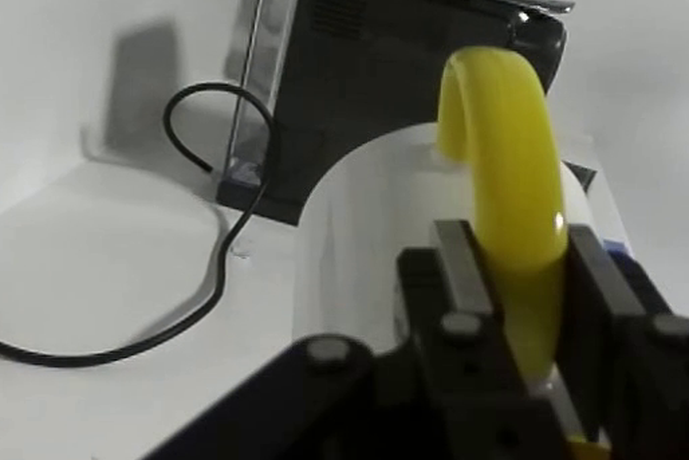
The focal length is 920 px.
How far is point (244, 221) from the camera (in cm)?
82.7
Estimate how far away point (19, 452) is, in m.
0.49
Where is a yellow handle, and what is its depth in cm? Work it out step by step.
Pixel: (497, 136)
Endpoints: (473, 47), (550, 367)
Size in pixels = √((550 - 473)² + (367 - 47)²) = 329 px
Actual size ≈ 6.3 cm
Depth = focal length × actual size / size in pixels = 920 × 6.3 / 329 = 17.6 cm
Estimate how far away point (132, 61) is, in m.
0.97
